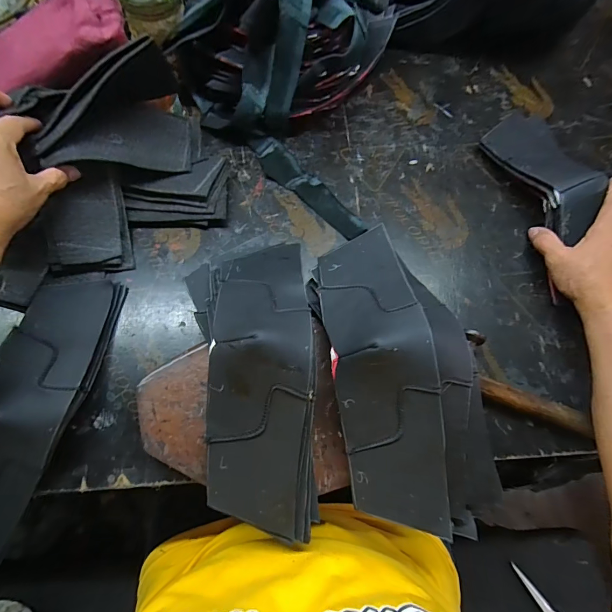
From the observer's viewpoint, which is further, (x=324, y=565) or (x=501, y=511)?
(x=501, y=511)

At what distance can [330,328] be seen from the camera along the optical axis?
317 mm

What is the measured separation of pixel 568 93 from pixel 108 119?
0.63 meters

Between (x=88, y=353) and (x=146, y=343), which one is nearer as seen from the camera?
(x=88, y=353)

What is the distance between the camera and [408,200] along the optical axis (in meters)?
0.47

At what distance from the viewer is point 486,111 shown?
0.53 m

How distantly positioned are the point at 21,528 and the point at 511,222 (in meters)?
1.36

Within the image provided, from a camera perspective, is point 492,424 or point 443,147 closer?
point 492,424

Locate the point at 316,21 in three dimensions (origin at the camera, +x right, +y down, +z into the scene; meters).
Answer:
(0.008, -0.316, 0.417)

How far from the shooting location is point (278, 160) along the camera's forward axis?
1.521 feet

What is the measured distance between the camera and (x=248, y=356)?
264mm

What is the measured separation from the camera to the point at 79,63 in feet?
1.14

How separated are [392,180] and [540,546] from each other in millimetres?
596

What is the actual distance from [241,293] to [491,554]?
0.57 metres

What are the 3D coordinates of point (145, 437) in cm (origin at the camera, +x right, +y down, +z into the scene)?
(-15.6, 12.8, 30.3)

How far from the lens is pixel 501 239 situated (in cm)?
45.3

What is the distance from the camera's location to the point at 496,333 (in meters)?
0.41

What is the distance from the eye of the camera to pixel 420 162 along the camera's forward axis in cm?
49.0

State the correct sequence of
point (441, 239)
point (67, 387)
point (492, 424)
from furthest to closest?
1. point (441, 239)
2. point (492, 424)
3. point (67, 387)

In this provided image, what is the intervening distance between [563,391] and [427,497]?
8.50 inches

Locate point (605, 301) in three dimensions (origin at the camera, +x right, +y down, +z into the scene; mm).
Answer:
(295, -1, 365)

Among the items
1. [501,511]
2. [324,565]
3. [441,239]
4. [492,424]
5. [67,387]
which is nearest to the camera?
[324,565]

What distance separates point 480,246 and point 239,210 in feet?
0.99
